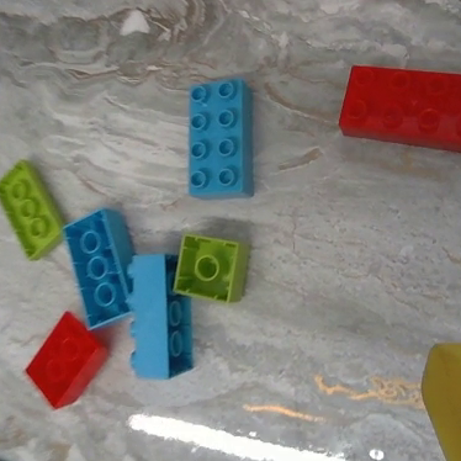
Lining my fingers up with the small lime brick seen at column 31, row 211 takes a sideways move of 10 cm left.
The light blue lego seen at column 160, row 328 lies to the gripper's left.
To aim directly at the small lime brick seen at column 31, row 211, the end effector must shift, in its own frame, down.
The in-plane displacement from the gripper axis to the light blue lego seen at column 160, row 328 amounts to 1 cm left and 10 cm down.
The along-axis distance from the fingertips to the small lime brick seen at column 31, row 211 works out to 22 cm.
